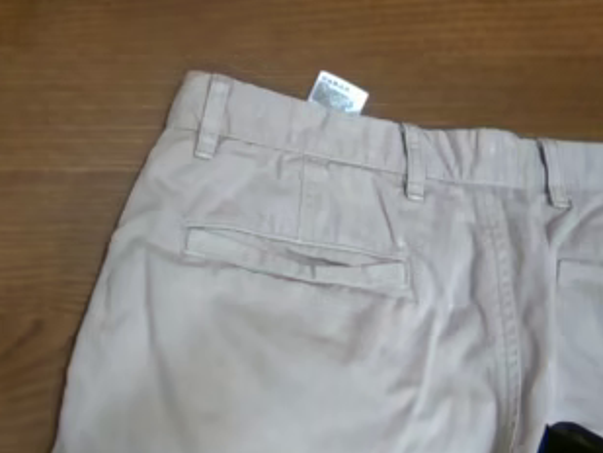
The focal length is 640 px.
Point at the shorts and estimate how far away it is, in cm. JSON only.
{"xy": [395, 293], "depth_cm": 41.0}
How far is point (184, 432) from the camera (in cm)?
37.5
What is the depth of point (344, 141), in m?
0.427
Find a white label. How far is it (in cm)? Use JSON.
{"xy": [334, 92], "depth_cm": 43.3}
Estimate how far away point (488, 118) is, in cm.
44.6
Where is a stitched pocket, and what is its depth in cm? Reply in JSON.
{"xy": [303, 260], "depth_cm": 40.6}
